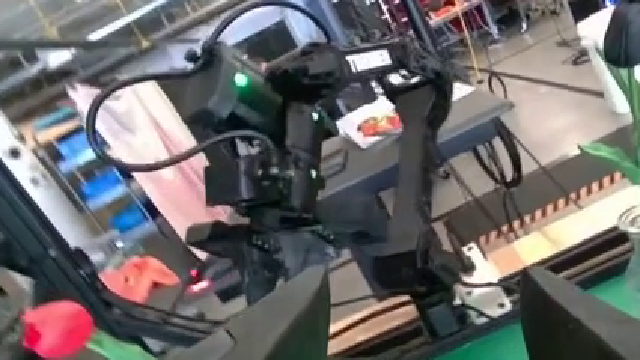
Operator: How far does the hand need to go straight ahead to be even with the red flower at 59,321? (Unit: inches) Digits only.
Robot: 8.9
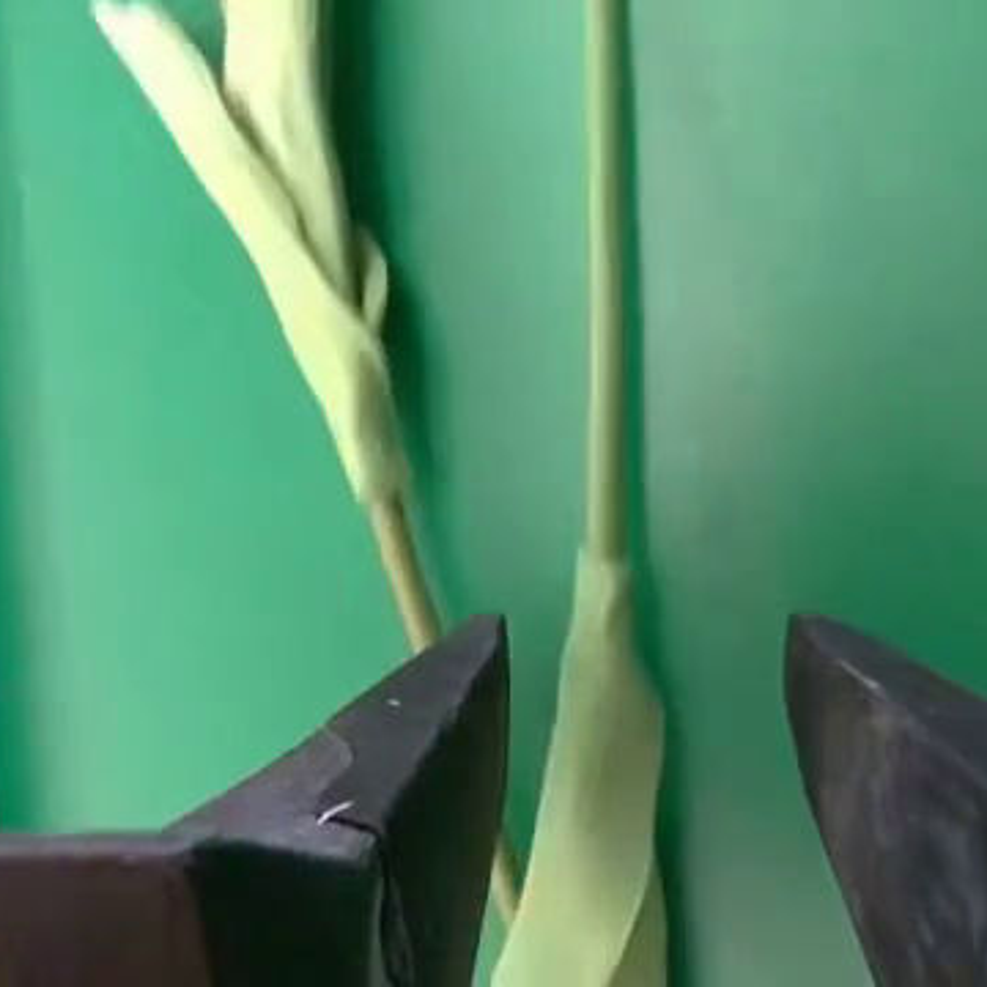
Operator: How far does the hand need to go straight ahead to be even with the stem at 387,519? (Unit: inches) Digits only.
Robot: 0.7
